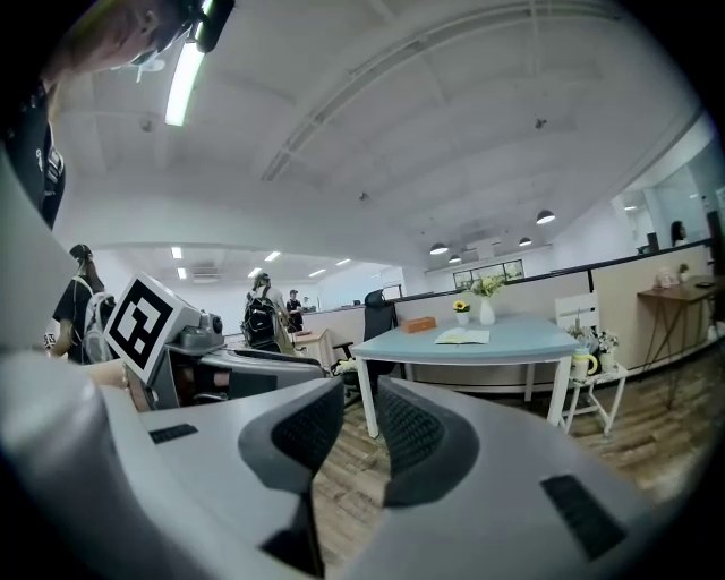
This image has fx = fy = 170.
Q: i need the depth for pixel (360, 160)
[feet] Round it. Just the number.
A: 9
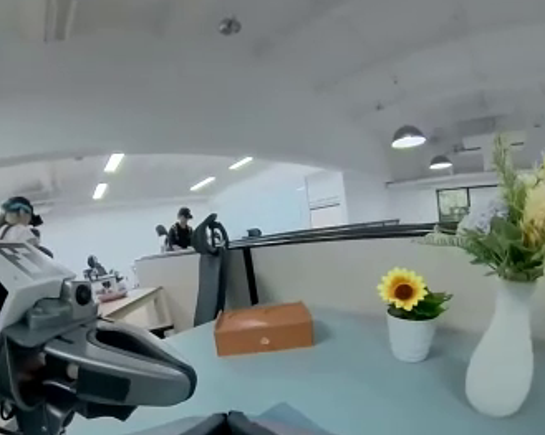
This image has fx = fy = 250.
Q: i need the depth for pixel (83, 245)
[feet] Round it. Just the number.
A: 13
